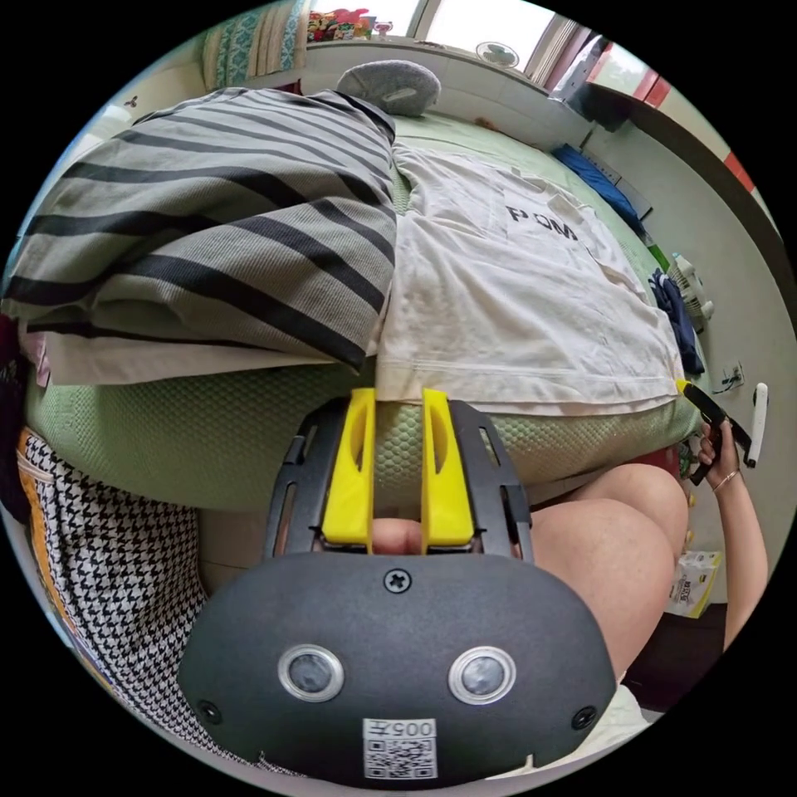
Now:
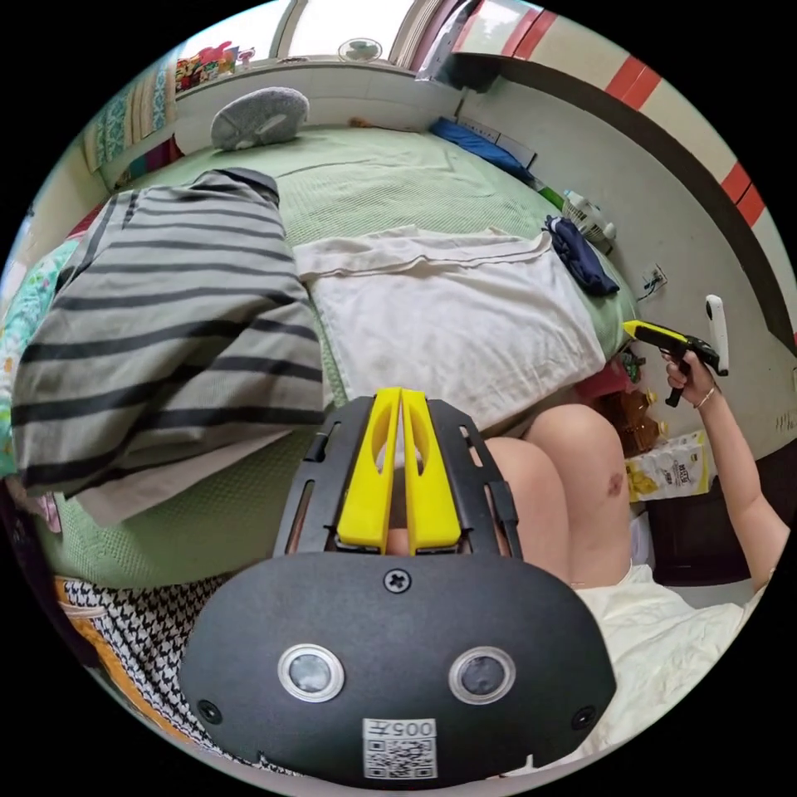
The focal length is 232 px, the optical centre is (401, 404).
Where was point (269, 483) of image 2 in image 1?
[258, 427]
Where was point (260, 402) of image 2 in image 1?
[278, 292]
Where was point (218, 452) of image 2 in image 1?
[200, 351]
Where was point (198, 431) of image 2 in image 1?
[172, 290]
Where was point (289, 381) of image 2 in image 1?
[332, 284]
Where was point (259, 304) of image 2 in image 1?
[332, 184]
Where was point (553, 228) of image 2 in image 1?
[660, 283]
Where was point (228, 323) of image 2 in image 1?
[284, 187]
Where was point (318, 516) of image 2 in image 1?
moved
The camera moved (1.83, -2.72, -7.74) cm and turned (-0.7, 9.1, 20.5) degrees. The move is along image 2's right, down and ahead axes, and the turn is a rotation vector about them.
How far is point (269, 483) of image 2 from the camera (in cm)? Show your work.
In image 1: (258, 427)
Lens distortion: too large to triangulate
Estimated depth ≈ 23.3 cm
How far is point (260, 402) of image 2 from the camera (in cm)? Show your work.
In image 1: (278, 292)
Lens distortion: too large to triangulate
Estimated depth ≈ 16.3 cm
